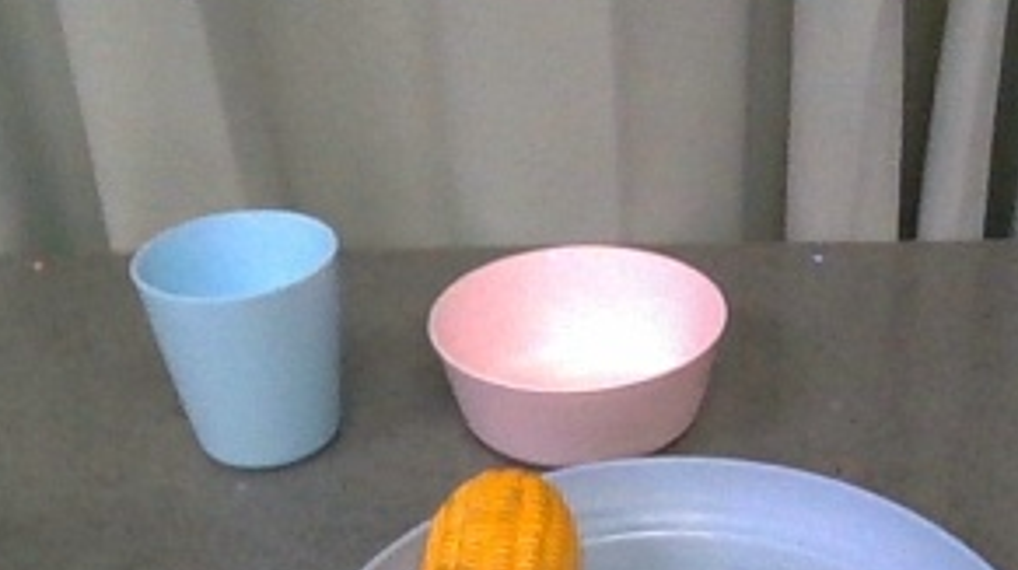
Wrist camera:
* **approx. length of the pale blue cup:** 0.103 m
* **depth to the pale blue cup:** 0.505 m
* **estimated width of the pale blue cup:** 0.067 m
